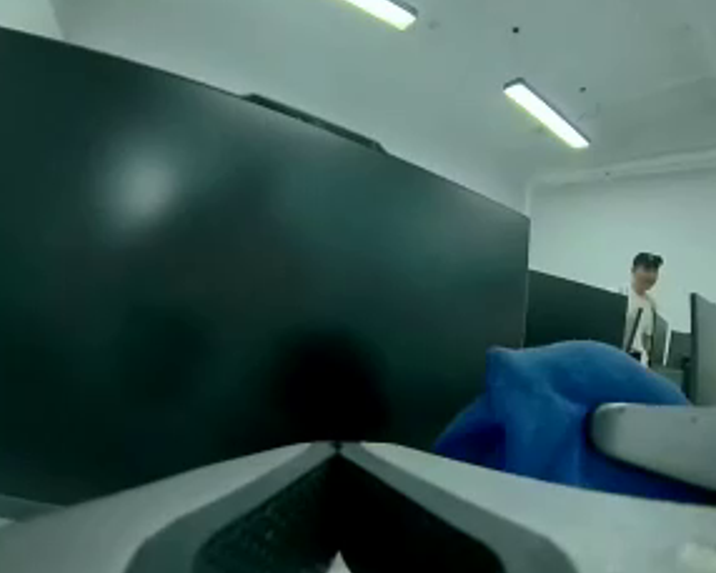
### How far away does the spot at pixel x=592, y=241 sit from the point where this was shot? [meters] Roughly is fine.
The camera is 3.62m from the spot at pixel x=592, y=241.

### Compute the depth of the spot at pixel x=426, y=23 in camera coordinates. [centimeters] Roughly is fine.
It's about 267cm away.

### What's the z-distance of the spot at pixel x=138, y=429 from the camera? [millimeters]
About 222mm.

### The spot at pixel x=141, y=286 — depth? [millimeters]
Its depth is about 221mm.

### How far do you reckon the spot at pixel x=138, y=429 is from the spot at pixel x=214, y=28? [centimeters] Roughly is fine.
About 359cm, straight-line.

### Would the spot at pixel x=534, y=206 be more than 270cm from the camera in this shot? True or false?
true

